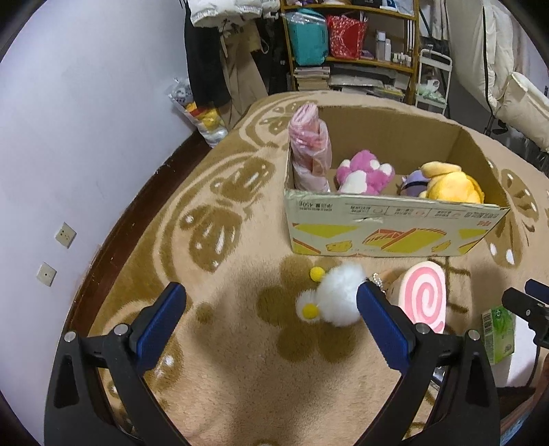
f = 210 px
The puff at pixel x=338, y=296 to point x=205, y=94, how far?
108 cm
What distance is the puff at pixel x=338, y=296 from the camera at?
17 cm
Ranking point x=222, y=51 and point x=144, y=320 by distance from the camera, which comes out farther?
point x=222, y=51
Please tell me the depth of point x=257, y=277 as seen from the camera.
23 cm
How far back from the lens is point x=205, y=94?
88 cm
